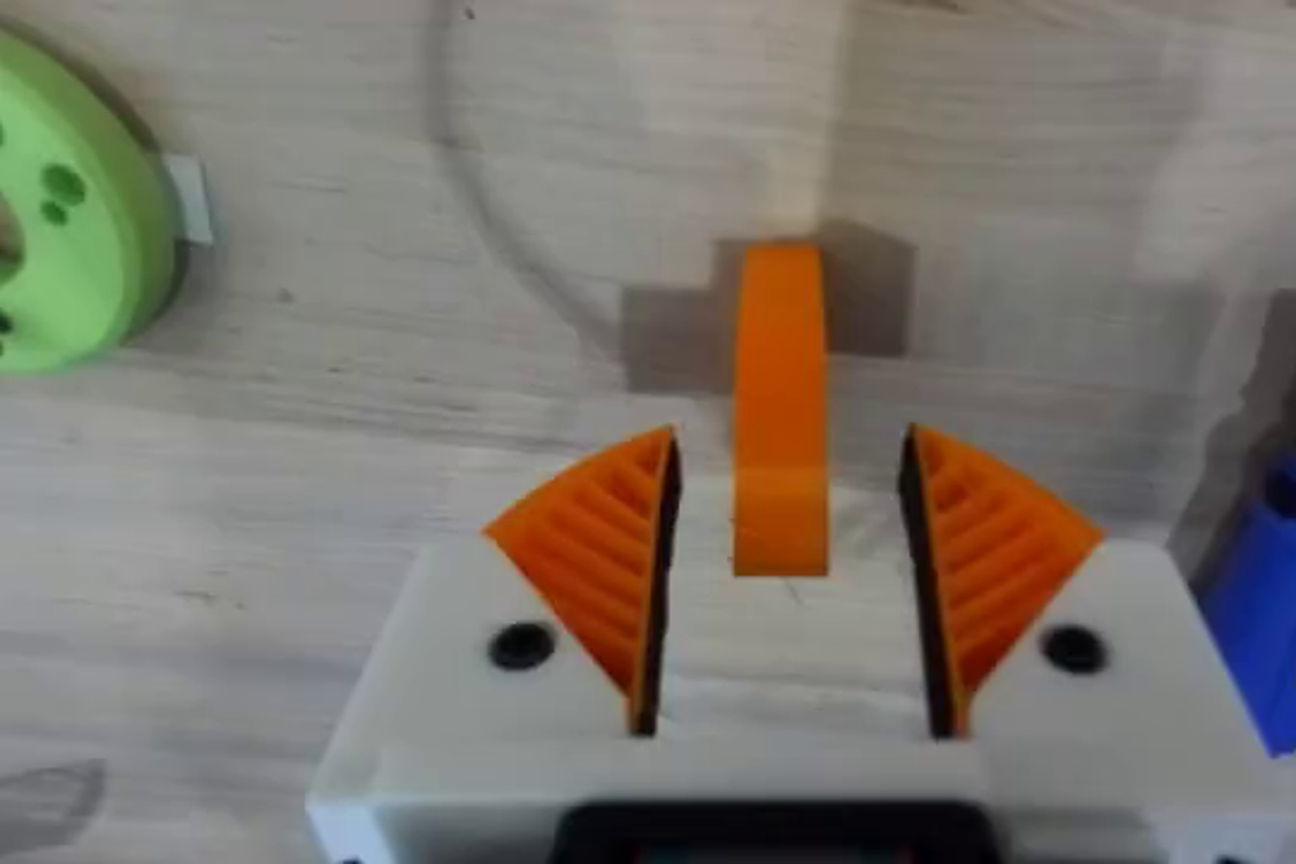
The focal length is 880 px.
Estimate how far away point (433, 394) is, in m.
0.259
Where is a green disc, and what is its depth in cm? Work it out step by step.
Location: (85, 274)
Endpoints: (86, 85), (86, 356)
Span in pixels = 356 − 85 = 271 px
Physical span ≈ 6.8 cm
Distance from the camera = focal length × physical span ÷ span in pixels = 880 × 6.8 ÷ 271 = 22.1 cm
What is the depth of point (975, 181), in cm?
22.5
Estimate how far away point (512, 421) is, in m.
0.263
